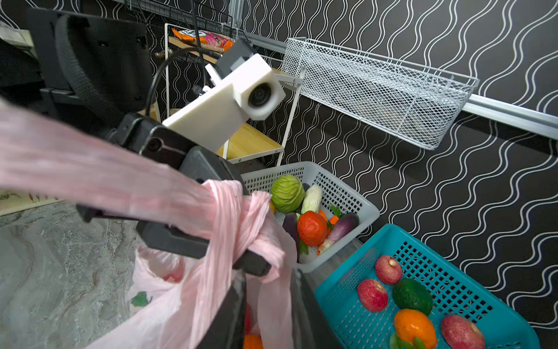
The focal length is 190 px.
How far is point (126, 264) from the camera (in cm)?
35.5
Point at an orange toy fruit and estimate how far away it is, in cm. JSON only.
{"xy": [413, 324], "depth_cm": 34.2}
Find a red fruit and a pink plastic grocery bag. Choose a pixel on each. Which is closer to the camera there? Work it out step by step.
Red fruit: at (373, 293), depth: about 38.0 cm
Pink plastic grocery bag: at (231, 217), depth: about 9.9 cm
Comparison: 9.9 < 38.0
Answer: pink plastic grocery bag
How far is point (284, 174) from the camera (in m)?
0.59
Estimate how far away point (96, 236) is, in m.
0.38
